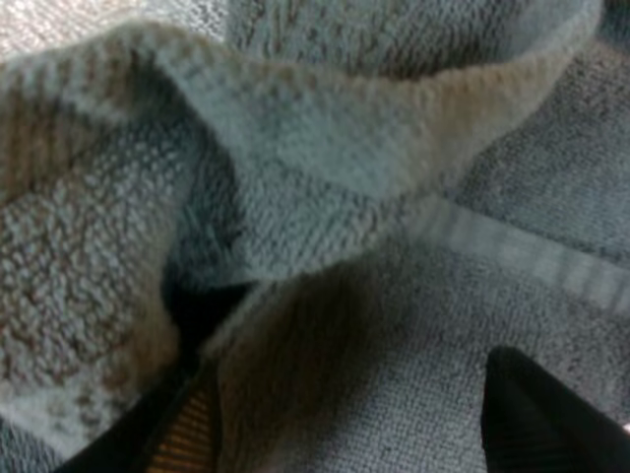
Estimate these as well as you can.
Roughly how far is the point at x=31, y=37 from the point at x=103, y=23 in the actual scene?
Roughly 0.017 m.

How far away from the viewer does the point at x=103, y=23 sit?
Roughly 0.145 m.

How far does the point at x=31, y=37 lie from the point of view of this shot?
Roughly 0.144 m.

